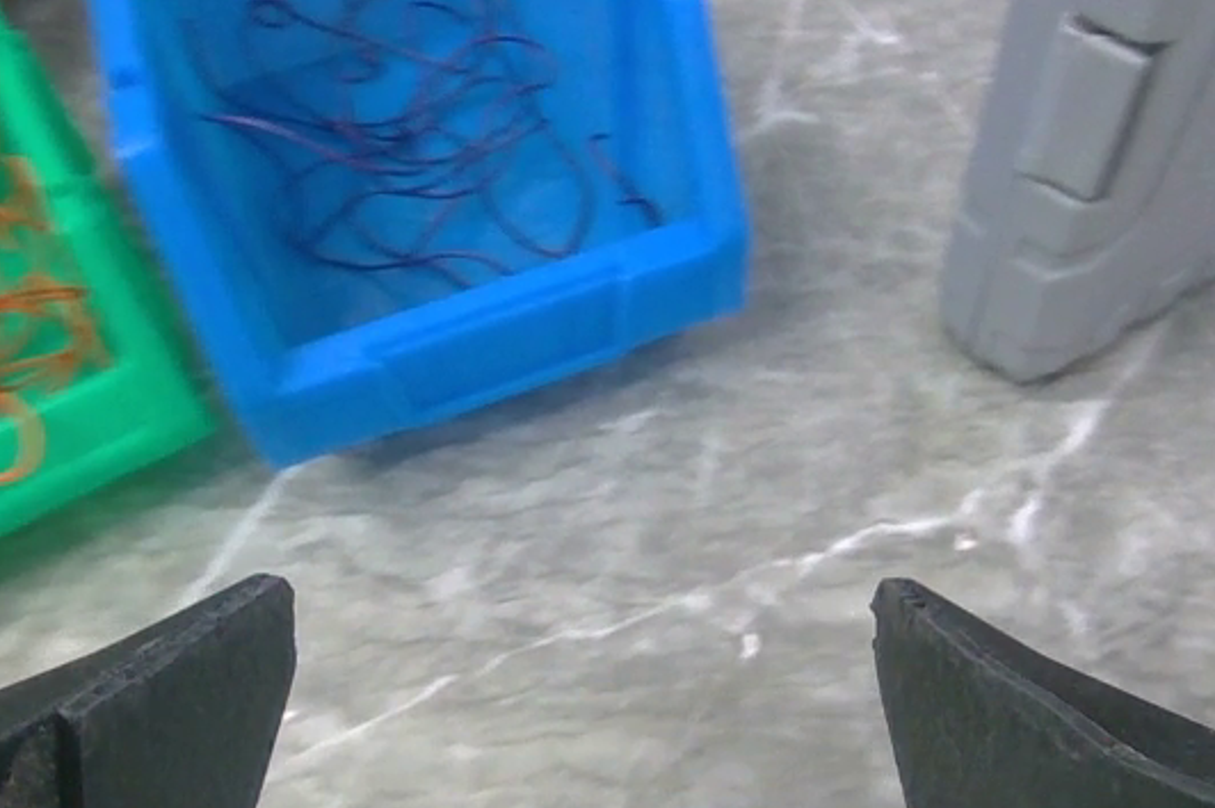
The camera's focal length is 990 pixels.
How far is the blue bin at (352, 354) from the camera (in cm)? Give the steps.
Actual span ≈ 15.1 cm
Edges: (140, 207), (722, 101)
Apparent span = √((722 − 140)² + (207 − 101)²) = 592 px
Distance = focal length × actual span / apparent span = 990 × 15.1 / 592 = 25.3 cm
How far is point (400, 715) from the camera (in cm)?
27.0
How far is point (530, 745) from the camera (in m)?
0.264
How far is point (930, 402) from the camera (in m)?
0.317
